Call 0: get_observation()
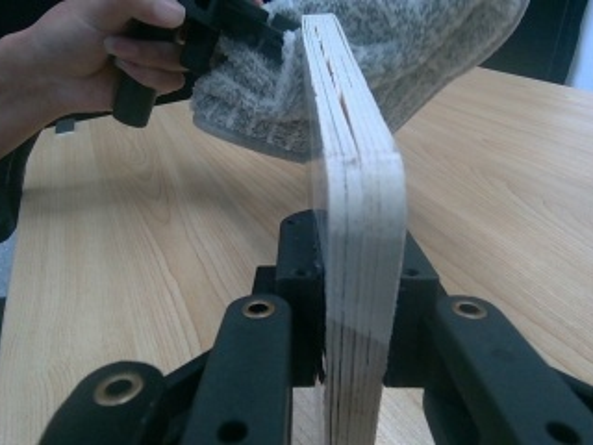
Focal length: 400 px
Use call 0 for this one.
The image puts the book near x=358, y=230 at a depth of 5.4 cm.
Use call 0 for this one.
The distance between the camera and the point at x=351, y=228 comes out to 5.4 cm.
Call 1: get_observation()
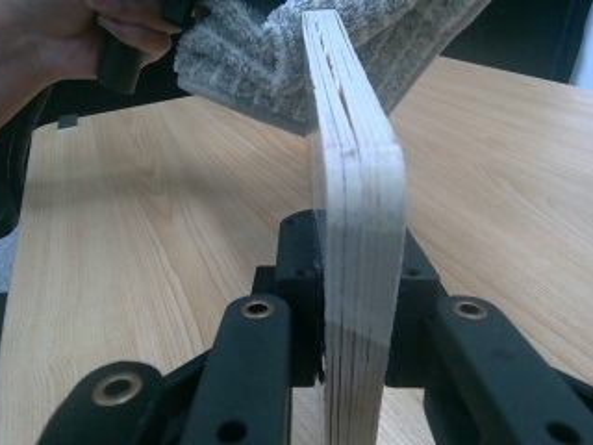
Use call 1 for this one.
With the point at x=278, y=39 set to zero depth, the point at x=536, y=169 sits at 10.1 cm.
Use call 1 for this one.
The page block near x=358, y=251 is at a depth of 5.6 cm.
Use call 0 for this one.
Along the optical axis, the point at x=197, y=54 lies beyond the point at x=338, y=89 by 16.3 cm.
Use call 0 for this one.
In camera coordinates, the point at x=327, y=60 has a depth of 9.0 cm.
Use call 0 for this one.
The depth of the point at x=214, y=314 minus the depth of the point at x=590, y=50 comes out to -120.5 cm.
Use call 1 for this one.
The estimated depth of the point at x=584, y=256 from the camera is 22.3 cm.
